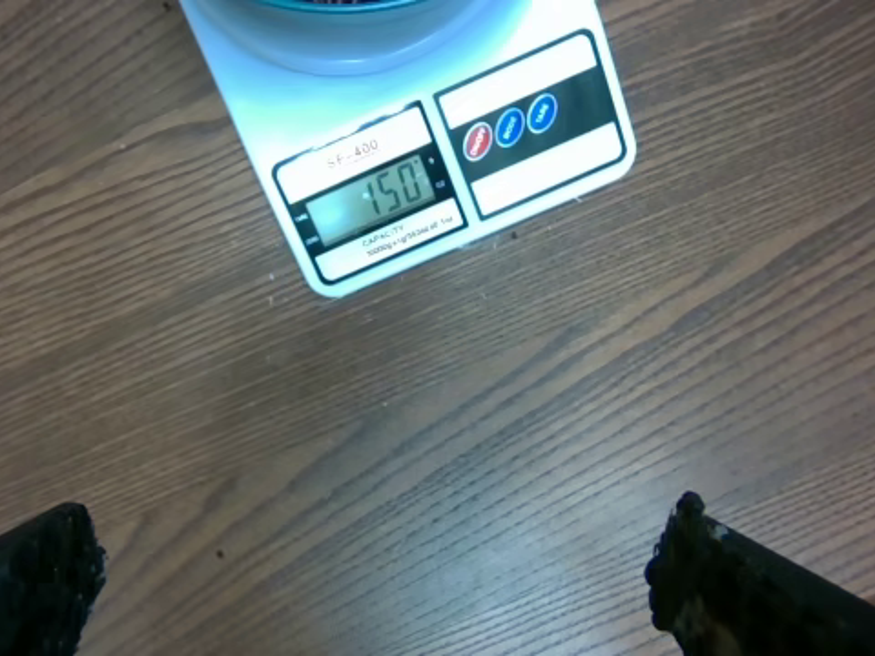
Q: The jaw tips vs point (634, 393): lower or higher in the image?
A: lower
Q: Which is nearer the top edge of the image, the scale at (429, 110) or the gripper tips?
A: the scale at (429, 110)
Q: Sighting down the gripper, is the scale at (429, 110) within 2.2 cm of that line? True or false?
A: false
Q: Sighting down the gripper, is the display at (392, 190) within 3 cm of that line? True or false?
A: true
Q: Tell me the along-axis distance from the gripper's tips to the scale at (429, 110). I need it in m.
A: 0.188 m
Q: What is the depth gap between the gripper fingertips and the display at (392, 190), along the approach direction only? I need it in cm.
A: 18.2 cm
